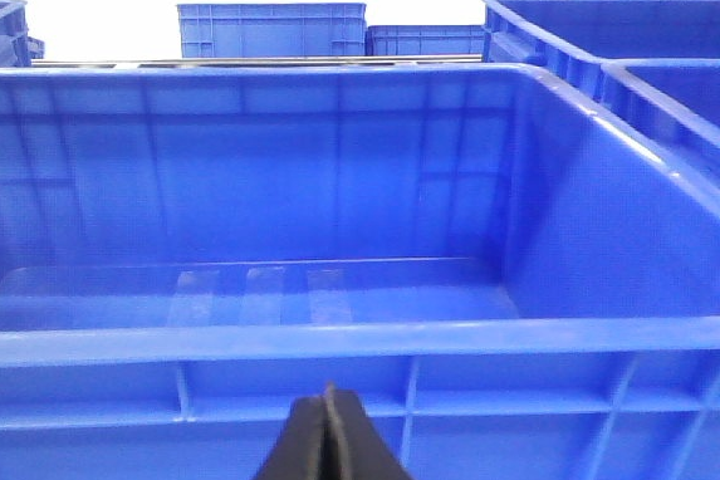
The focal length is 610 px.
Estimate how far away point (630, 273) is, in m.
0.295
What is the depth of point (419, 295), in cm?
45.5
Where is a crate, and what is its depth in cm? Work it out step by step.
Position in the image: (215, 29)
Edges: (181, 30), (365, 30)
Span in pixels = 365 - 181 = 184 px
Physical span: about 32.2 cm
Distance = focal length * physical span / span in pixels = 610 * 32.2 / 184 = 106.8 cm
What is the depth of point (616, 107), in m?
0.400
